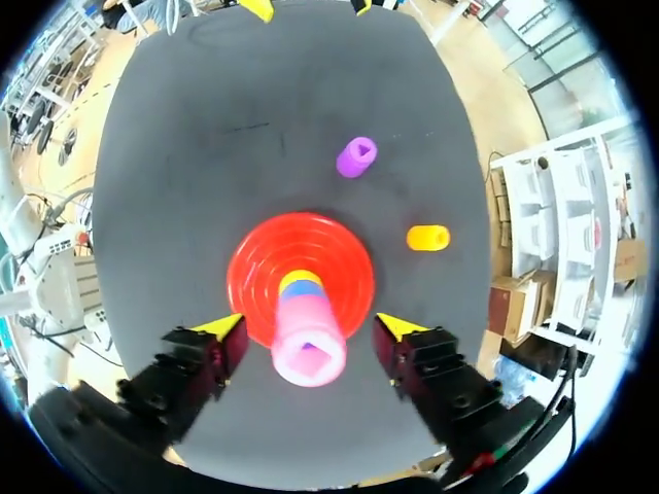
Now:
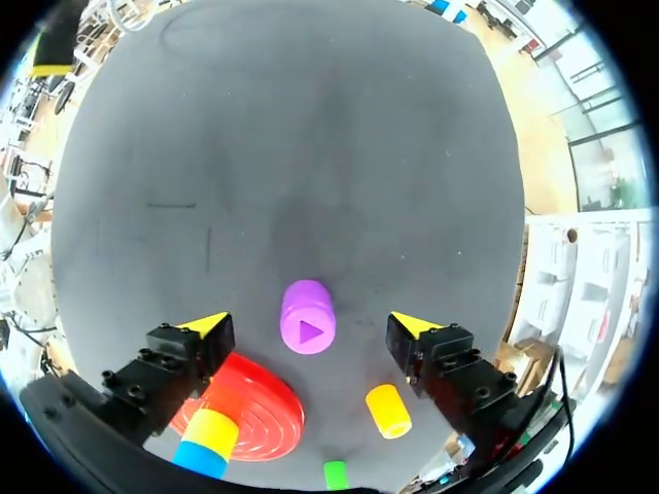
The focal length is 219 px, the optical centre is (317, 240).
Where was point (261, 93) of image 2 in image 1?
[296, 68]
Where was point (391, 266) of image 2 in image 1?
[391, 141]
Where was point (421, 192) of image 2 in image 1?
[395, 106]
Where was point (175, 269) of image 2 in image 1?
[259, 162]
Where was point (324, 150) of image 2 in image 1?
[340, 91]
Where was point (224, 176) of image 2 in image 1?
[288, 107]
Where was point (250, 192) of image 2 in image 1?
[306, 113]
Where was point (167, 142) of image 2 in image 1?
[238, 95]
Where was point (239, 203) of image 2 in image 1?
[300, 118]
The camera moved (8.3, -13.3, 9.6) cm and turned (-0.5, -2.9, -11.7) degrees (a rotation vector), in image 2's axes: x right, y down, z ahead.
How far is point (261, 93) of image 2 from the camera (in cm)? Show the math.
Same point in image 1: (296, 68)
Lens distortion: too large to triangulate
Depth by eye ≈ 15.1 cm
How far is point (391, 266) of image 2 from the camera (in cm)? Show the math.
Same point in image 1: (391, 141)
Lens distortion: too large to triangulate
Depth by eye ≈ 16.2 cm
